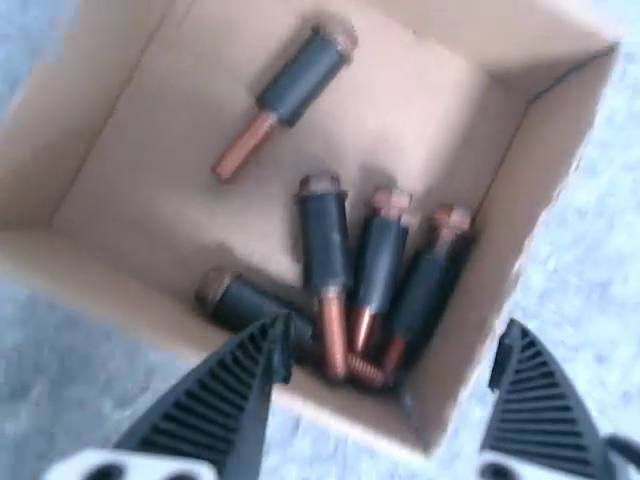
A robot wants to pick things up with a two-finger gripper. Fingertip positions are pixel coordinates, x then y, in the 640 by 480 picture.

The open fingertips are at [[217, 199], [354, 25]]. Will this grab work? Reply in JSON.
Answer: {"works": true}

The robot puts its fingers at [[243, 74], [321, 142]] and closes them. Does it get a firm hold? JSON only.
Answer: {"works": true}

